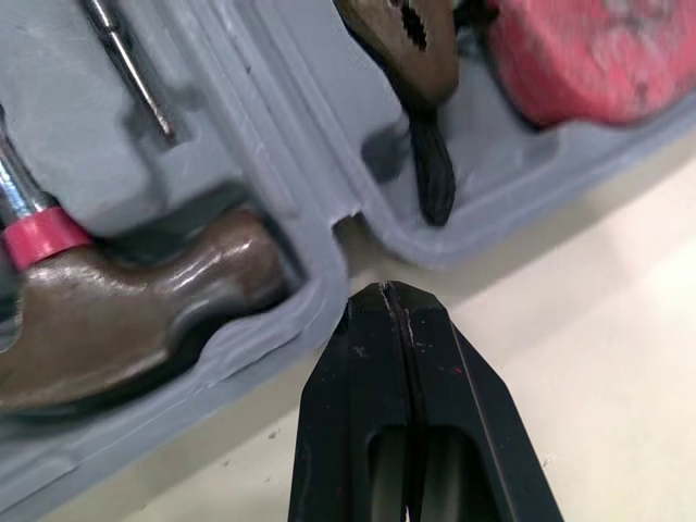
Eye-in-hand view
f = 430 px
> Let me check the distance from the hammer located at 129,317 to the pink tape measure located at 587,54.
Approximately 11.5cm.
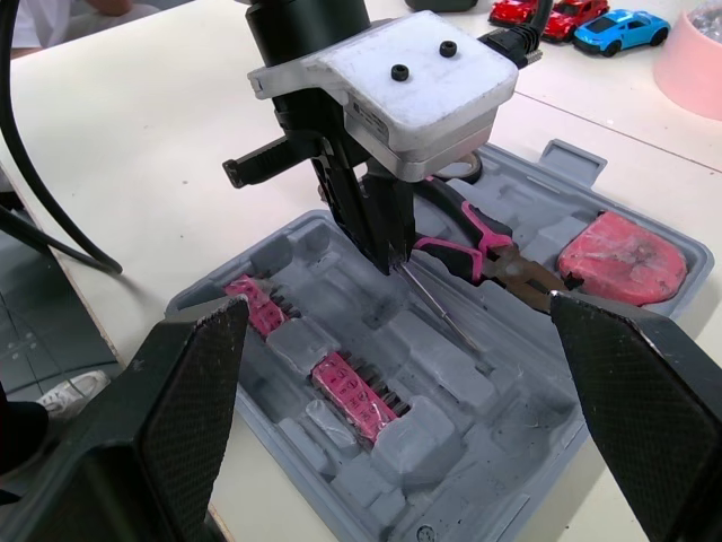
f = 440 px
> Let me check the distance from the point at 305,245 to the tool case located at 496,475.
Approximately 16.8cm.
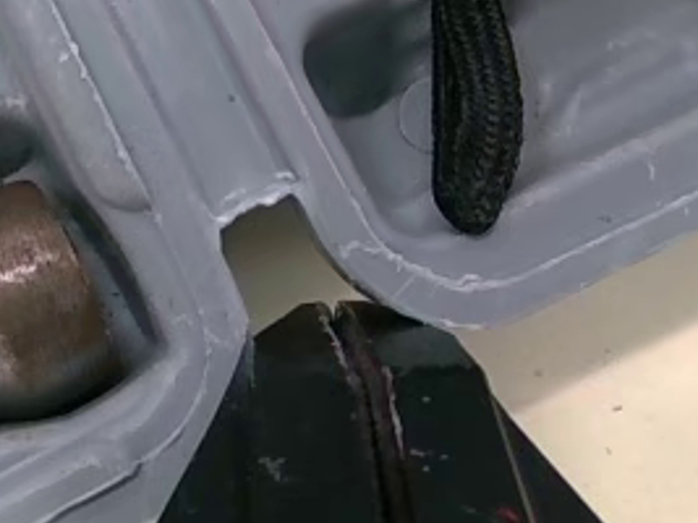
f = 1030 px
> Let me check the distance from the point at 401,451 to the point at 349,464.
Approximately 0.4cm.
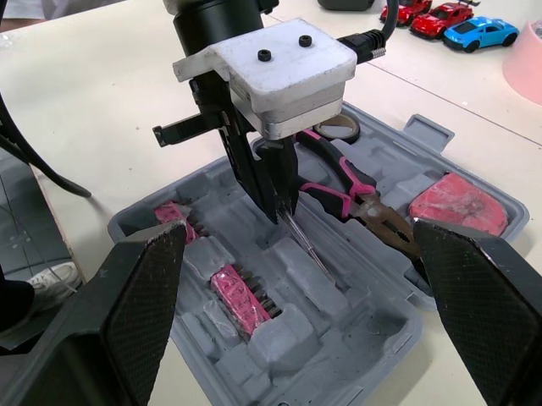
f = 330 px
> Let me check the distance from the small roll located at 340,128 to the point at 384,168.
Approximately 6.6cm.
